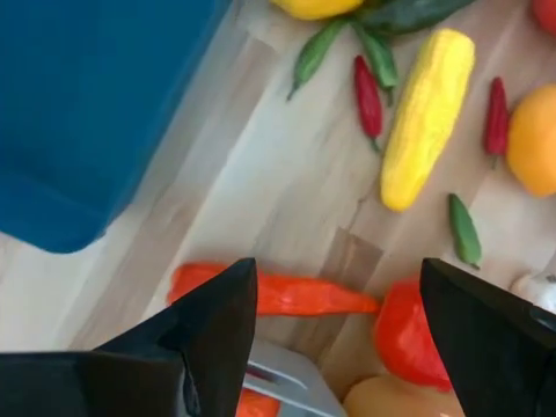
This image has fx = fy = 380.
Sweeping your eyes across this photo in one direction, from which side, right or left, should you start so that the yellow corn cob @ (428,115) is seen before the orange fruit @ (555,138)? left
Looking at a see-through print of this image from behind, is the yellow corn cob @ (428,115) to the left or right of the orange fruit @ (555,138)? right
